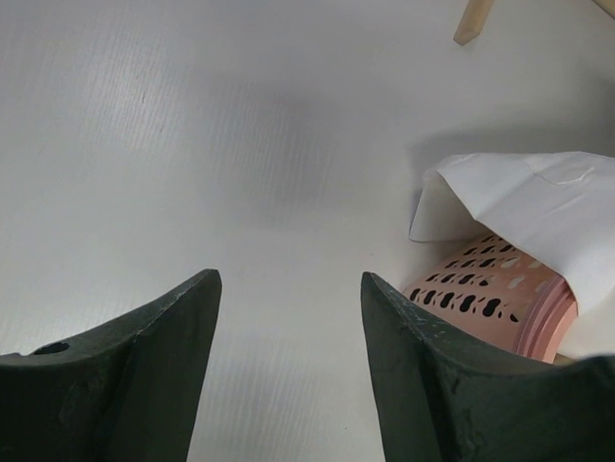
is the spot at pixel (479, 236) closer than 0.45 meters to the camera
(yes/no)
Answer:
Yes.
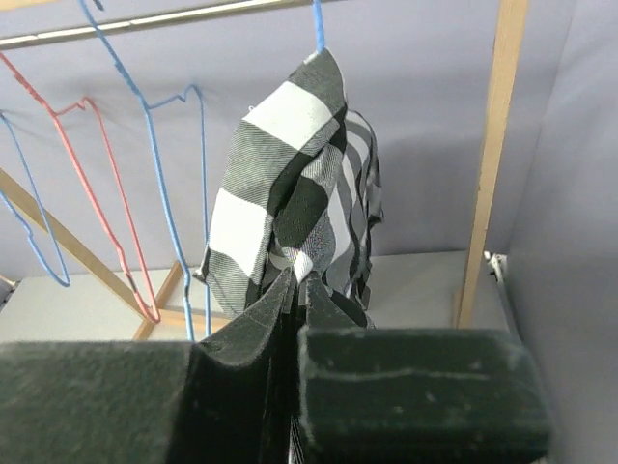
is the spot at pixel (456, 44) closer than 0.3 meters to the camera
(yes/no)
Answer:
No.
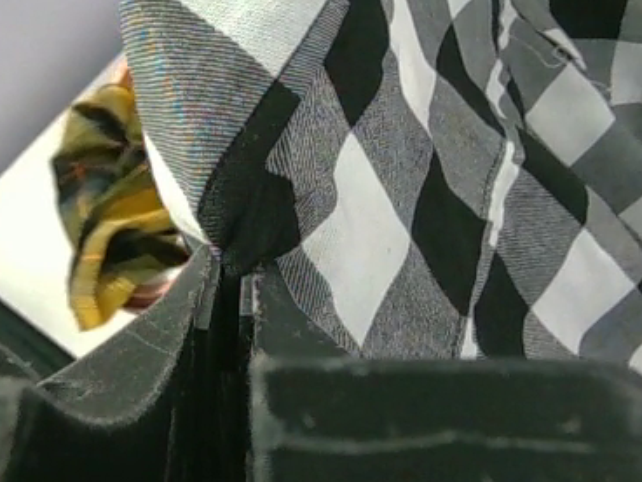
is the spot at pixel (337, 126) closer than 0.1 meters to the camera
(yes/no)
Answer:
No.
